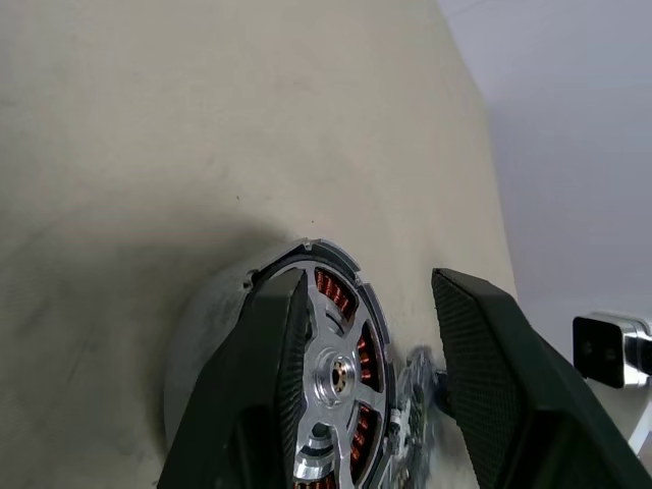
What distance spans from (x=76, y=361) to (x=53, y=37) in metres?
0.092

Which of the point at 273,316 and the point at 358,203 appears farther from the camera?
the point at 358,203

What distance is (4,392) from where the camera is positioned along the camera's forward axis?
8.7 cm

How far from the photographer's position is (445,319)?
0.096 meters

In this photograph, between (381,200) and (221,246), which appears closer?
(221,246)

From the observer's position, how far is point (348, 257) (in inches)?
6.60

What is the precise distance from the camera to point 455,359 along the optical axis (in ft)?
0.291

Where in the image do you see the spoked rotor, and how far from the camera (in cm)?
(336, 377), 13.2 cm

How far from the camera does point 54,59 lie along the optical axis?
0.370 feet

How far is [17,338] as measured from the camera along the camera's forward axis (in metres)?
0.092

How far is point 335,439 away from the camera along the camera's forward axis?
4.94 inches

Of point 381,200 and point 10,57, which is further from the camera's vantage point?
point 381,200

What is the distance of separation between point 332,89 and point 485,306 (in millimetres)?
226

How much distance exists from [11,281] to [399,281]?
233mm

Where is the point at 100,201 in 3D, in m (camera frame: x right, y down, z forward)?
(-0.065, -0.013, 0.114)

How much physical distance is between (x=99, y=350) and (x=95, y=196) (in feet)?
0.142

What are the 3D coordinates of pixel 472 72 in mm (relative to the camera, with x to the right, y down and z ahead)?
(269, -323, 736)

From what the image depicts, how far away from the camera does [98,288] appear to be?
109mm
